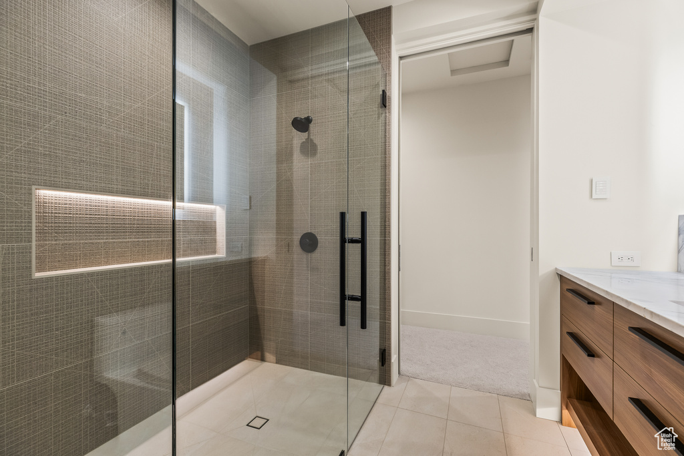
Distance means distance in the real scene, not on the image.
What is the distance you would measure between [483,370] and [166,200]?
2.52 m

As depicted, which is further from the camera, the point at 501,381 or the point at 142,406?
the point at 501,381

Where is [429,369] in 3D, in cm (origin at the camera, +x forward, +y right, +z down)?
(243, 69, 112)

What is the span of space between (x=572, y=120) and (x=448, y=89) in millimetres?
1914

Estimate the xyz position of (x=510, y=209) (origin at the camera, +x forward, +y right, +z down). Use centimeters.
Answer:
(321, 175, -19)

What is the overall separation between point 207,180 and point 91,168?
0.83 meters

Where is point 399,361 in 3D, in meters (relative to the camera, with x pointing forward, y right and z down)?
(2.40, 0.45, 1.04)

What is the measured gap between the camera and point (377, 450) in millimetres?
1539

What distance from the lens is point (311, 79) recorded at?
1.20m

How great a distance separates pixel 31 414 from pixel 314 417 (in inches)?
39.8

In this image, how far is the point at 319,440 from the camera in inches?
49.7

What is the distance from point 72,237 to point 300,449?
3.97 feet

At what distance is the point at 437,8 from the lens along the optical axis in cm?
201

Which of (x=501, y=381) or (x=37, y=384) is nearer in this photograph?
(x=37, y=384)

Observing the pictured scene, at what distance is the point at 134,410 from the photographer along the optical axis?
1271 mm

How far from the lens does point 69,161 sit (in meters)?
1.22

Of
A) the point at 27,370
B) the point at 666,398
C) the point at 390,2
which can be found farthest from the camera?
the point at 390,2

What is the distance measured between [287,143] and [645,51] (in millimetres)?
2015

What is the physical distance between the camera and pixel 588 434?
1.39 metres

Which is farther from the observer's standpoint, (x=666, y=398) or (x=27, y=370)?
(x=27, y=370)

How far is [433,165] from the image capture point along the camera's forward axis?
352cm

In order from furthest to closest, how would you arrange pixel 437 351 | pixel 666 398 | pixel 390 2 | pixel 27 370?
pixel 437 351
pixel 390 2
pixel 27 370
pixel 666 398

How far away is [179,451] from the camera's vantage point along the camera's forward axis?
30.8 inches
